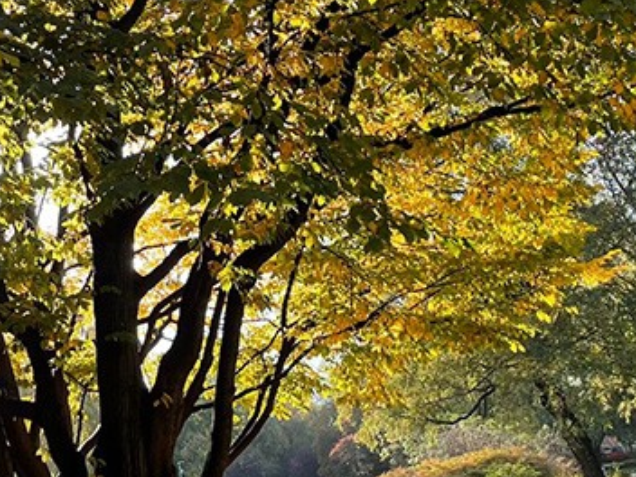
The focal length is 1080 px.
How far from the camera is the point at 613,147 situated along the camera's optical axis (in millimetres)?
27704

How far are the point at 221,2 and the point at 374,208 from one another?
1052 mm

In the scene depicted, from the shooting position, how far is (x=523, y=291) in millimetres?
8079

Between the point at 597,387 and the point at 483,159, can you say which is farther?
the point at 597,387

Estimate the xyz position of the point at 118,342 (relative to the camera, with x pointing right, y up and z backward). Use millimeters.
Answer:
(-1105, -574, -5873)

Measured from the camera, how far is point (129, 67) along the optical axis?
4.48m

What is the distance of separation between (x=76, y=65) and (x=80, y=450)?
10.4 ft

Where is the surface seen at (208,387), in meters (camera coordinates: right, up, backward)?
(-0.82, -1.10, -7.94)

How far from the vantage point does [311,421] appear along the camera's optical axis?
5881cm

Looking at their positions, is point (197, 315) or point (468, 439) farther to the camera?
point (468, 439)

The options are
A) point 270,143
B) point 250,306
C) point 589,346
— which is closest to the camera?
point 270,143

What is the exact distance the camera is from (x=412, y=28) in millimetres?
5360

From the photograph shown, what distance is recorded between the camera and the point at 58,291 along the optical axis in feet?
19.9

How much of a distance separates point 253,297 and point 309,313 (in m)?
0.59

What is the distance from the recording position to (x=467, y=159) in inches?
275

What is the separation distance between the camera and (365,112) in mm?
6264

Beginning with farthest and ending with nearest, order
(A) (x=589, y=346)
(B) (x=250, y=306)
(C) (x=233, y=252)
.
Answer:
(A) (x=589, y=346) > (B) (x=250, y=306) > (C) (x=233, y=252)

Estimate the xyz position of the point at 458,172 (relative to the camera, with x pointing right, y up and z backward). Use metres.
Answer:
(0.89, 0.43, -7.13)

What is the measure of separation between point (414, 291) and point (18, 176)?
115 inches

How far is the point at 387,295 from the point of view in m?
7.48

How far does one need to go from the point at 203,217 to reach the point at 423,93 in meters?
1.48

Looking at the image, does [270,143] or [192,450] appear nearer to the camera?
[270,143]

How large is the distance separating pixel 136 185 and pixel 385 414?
22.5m
